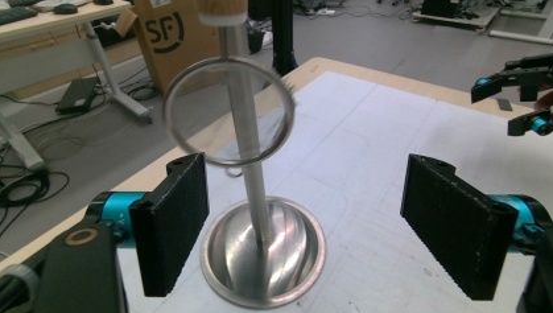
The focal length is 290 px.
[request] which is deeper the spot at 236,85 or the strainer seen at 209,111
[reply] strainer seen at 209,111
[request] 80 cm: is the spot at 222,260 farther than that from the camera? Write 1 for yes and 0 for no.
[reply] 0
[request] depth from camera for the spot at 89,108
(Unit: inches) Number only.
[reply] 72.3
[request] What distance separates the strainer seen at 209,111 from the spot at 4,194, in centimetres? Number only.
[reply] 102.1
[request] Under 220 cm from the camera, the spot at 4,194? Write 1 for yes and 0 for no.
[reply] 1
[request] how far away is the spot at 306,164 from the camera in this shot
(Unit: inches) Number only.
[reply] 17.7
